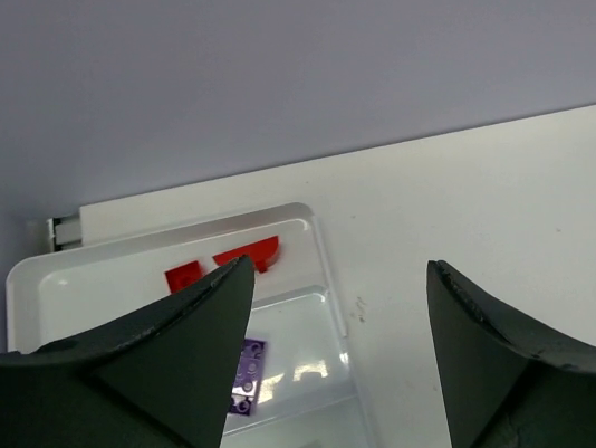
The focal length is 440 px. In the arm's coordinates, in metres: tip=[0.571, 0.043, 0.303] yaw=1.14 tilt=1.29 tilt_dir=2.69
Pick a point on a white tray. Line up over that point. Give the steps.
White tray: pixel (65, 293)
Spot straight below the gripper: (322, 354)
Gap right in the picture ≈ -0.242 m
Gap up in the picture ≈ 0.046 m
Picture right, in the arm's axes = (cos(yaw), sin(yaw)) = (cos(1.14), sin(1.14)) = (0.418, 0.909)
Picture up, in the arm's axes = (-sin(yaw), cos(yaw)) = (-0.909, 0.418)
Move = gap right × picture right + gap up × picture up = -0.242 × (0.418, 0.909) + 0.046 × (-0.909, 0.418) = (-0.143, -0.201) m
New position = tip + move = (0.571, 0.043) + (-0.143, -0.201) = (0.428, -0.158) m
Distance to move = √((-0.143)² + (-0.201)²) = 0.247 m
Already lined up (within 0.02 m)? 0.247 ≥ 0.02, so no
